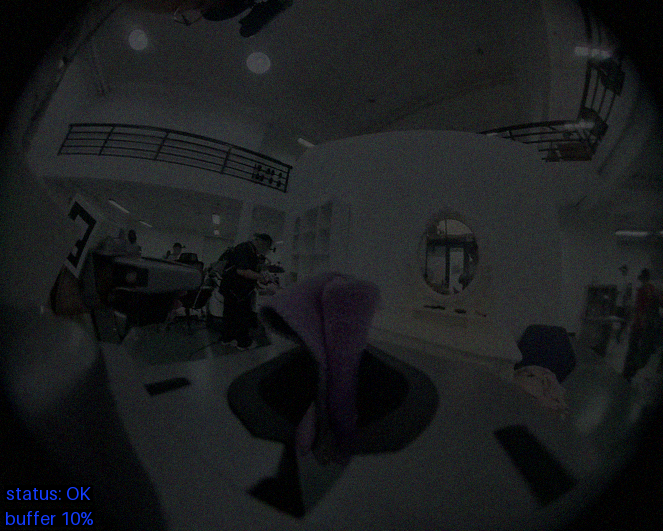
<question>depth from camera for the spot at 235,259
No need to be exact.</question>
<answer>about 1.6 metres</answer>
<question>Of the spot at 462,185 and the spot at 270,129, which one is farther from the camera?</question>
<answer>the spot at 270,129</answer>
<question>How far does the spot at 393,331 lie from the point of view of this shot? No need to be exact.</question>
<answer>about 0.8 metres</answer>
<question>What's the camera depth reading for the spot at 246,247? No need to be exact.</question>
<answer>about 1.6 metres</answer>
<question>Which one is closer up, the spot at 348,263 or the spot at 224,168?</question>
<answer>the spot at 348,263</answer>
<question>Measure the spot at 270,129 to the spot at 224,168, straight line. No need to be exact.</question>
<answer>about 2.2 metres</answer>
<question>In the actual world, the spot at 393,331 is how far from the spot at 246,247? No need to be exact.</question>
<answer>about 1.7 metres</answer>
